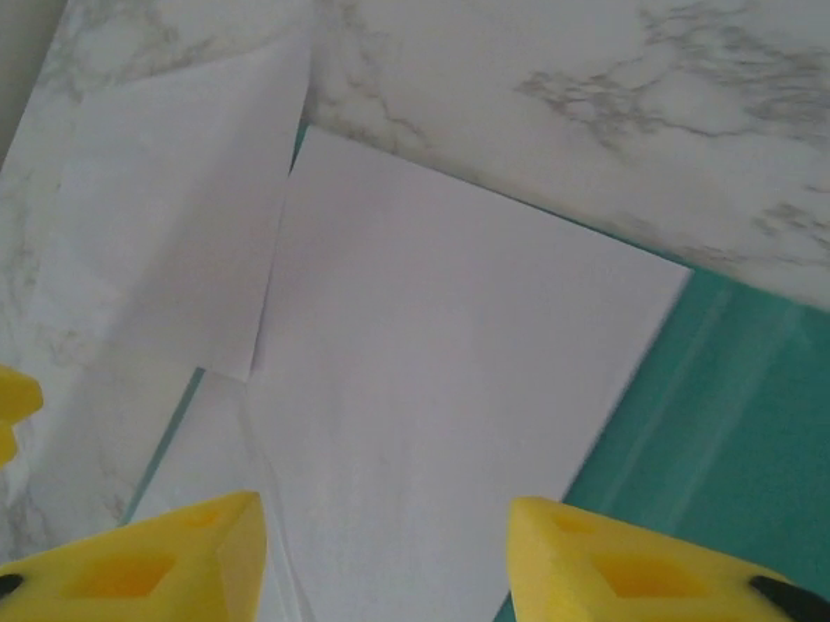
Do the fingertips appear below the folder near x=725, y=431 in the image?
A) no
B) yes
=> B
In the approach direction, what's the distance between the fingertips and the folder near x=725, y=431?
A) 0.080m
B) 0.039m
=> A
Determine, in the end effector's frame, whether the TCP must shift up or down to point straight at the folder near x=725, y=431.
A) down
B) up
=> A
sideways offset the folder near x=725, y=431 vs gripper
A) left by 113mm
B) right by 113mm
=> B
